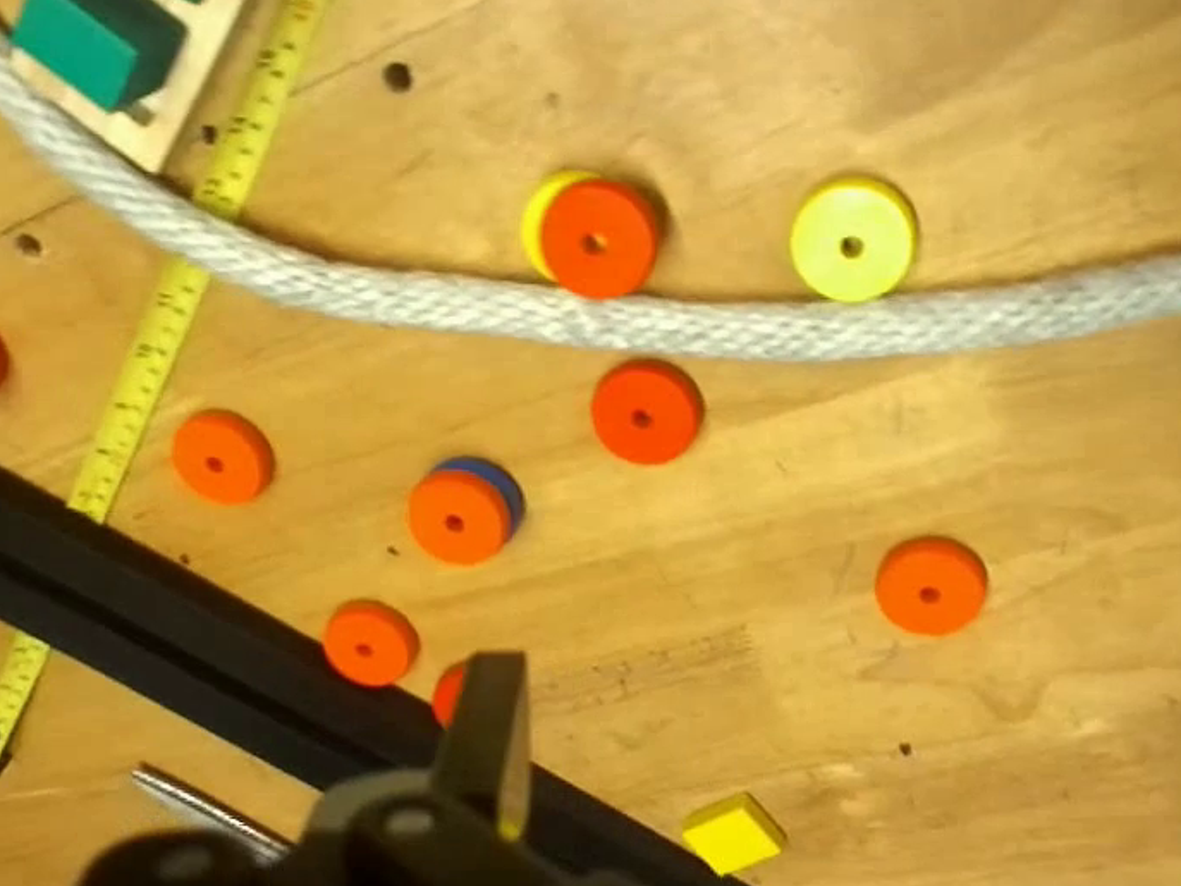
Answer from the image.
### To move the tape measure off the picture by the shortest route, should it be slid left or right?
left

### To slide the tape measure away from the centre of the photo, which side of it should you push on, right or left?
right

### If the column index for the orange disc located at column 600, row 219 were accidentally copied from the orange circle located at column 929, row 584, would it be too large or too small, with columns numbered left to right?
too large

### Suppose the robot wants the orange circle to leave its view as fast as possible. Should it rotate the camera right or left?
left

